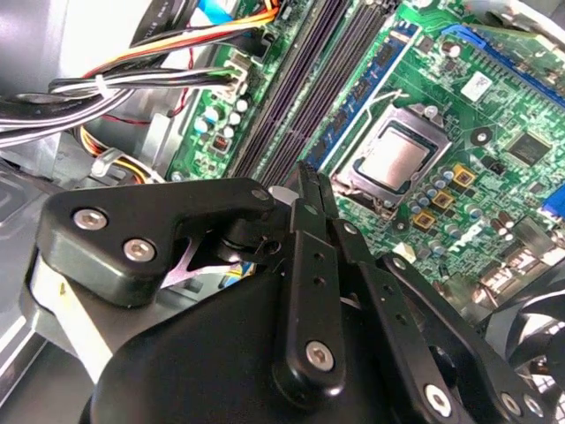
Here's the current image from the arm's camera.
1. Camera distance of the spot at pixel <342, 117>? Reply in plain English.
The distance between the lens and the spot at pixel <342, 117> is 20.3 centimetres.
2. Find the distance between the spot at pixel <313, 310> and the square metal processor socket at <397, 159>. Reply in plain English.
Between the spot at pixel <313, 310> and the square metal processor socket at <397, 159>, the distance is 15.8 centimetres.
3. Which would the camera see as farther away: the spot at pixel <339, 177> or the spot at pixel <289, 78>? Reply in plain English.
Of the two, the spot at pixel <339, 177> and the spot at pixel <289, 78>, the farther is the spot at pixel <339, 177>.
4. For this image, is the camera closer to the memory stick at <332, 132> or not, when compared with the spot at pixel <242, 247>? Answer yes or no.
no
